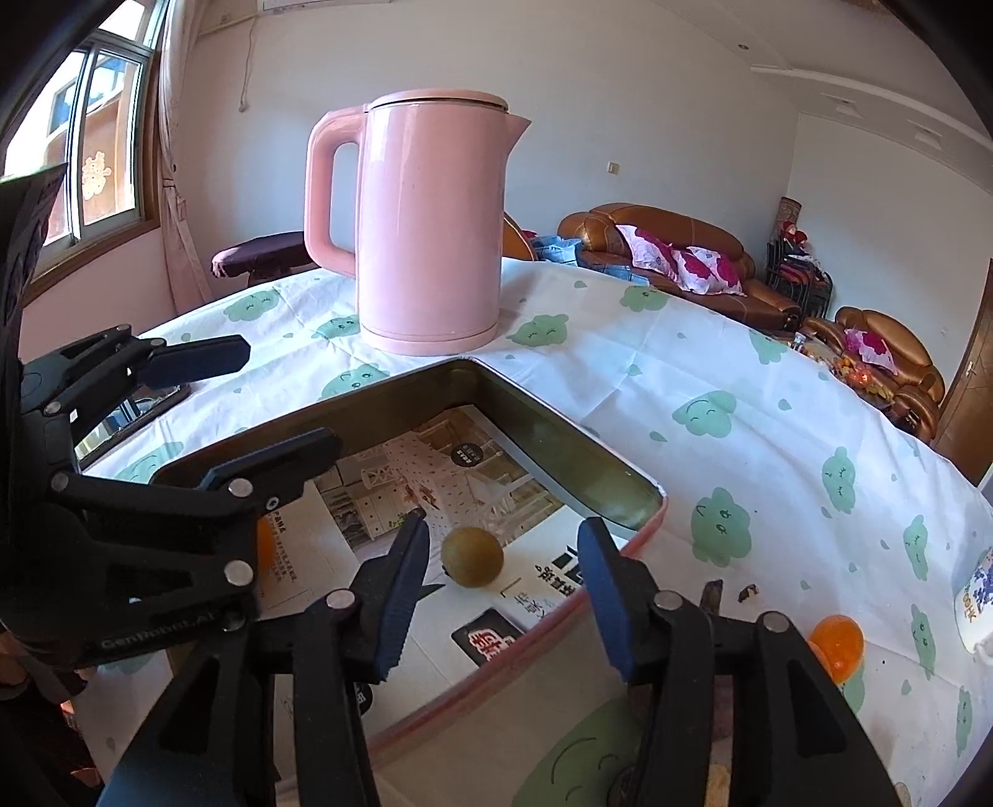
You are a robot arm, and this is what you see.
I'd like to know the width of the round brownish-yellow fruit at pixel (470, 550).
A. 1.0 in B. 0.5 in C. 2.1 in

A

